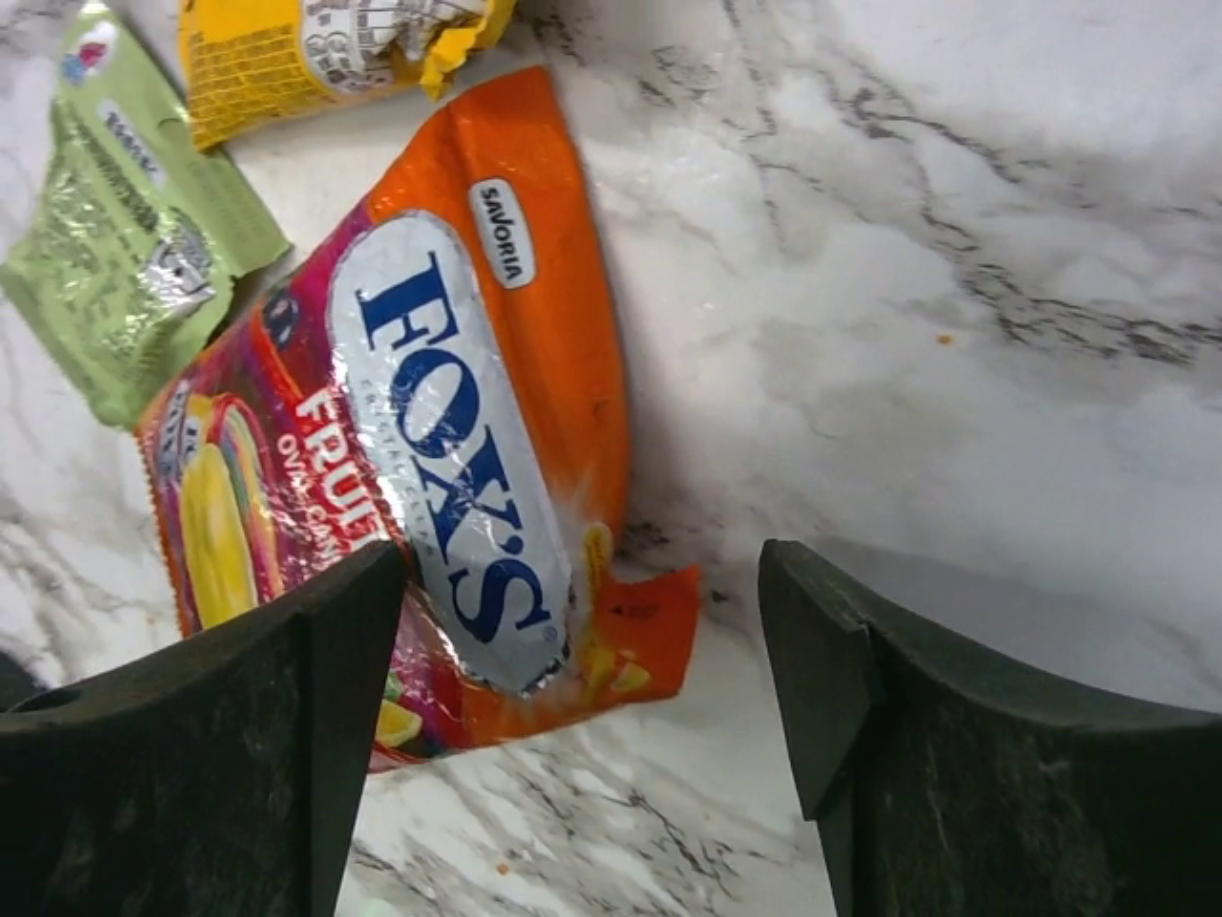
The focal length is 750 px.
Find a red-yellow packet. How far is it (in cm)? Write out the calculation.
Location: (417, 392)
Edge pixels: (334, 231), (480, 746)
Apparent size = sqrt((480 - 334)^2 + (746 - 231)^2) = 535 px
Physical size ≈ 11.0 cm
Distance from the camera = focal length * physical size / apparent size = 750 * 11.0 / 535 = 15.4 cm
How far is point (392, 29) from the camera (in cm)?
12.5
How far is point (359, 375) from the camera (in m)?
0.150
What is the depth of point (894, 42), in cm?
12.5
